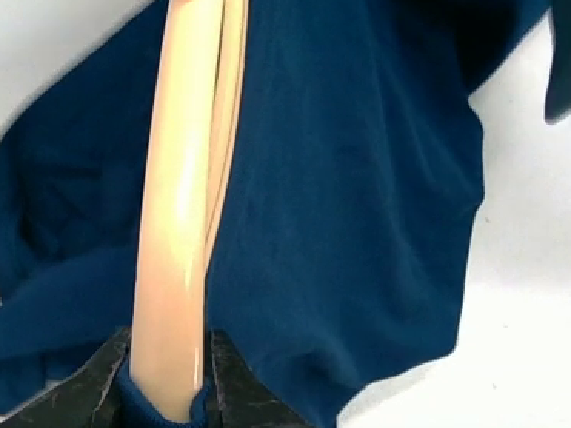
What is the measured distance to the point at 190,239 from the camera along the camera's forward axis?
10.8 cm

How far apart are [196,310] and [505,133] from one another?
320mm

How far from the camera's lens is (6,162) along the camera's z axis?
34.9 centimetres

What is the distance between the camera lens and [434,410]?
1.242 feet

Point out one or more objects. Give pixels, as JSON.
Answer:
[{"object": "hanger", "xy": [177, 174]}]

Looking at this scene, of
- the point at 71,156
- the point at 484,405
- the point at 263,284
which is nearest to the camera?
the point at 263,284

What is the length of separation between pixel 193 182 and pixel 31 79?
0.304 metres

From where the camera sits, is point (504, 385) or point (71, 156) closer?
point (71, 156)

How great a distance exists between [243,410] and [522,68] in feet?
1.145

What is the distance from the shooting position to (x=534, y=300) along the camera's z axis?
38.4cm

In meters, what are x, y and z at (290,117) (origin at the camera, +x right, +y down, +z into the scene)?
(0.001, -0.028, 0.186)

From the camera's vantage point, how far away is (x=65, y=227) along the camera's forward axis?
0.351m

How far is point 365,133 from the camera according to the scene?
0.231m

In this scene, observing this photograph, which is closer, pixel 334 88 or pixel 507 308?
pixel 334 88

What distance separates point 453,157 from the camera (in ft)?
1.149

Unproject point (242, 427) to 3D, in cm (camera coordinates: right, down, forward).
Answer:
(-0.6, 3.0, 8.2)

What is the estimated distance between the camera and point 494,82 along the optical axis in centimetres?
38.5

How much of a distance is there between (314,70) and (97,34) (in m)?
0.224
